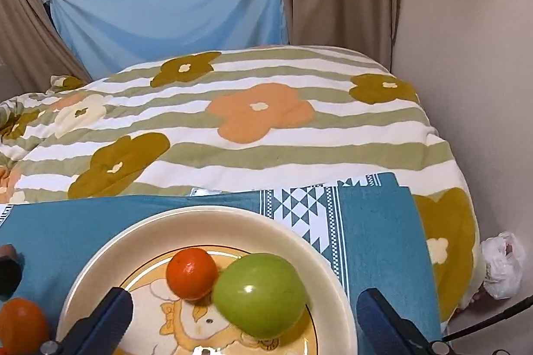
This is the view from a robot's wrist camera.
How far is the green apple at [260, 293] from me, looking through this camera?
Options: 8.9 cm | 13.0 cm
13.0 cm
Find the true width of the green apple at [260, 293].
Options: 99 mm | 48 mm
48 mm
